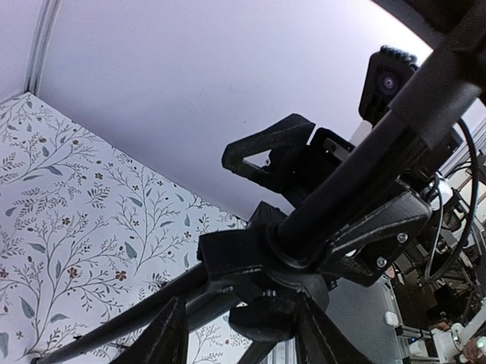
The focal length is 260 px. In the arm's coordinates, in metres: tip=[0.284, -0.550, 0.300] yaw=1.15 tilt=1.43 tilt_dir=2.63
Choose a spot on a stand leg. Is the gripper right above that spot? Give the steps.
Stand leg: at (186, 287)
Spot straight below the gripper: (241, 309)
Offset right in the image ≈ -0.019 m
Offset up in the image ≈ 0.012 m
Image right, in the arm's axes = (cos(yaw), sin(yaw)) = (cos(1.15), sin(1.15)) = (0.408, 0.913)
Image up, in the arm's axes = (-sin(yaw), cos(yaw)) = (-0.913, 0.408)
Move = offset right * image right + offset up * image up = -0.019 * (0.408, 0.913) + 0.012 * (-0.913, 0.408) = (-0.019, -0.012) m
Target = tip + move = (0.284, -0.550) + (-0.019, -0.012) = (0.265, -0.562) m
Distance to move = sqrt((-0.019)^2 + (-0.012)^2) = 0.022 m
Lined up (within 0.02 m)? 0.022 >= 0.02, so no
